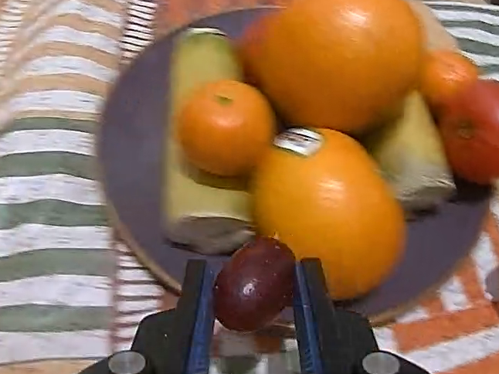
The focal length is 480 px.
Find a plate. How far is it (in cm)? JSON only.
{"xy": [132, 149], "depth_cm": 20.9}
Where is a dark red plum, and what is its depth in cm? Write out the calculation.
Location: (253, 294)
Opposite edges: (229, 261), (281, 313)
Size in the image = sqrt((281 - 229)**2 + (313 - 261)**2) = 74 px
True size ~ 1.9 cm
Depth = focal length * true size / size in the image = 480 * 1.9 / 74 = 12.3 cm
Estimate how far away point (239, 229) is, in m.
0.173
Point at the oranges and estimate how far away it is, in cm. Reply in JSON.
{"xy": [328, 212], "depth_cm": 14.9}
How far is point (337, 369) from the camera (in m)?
0.080
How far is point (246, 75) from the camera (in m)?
0.221
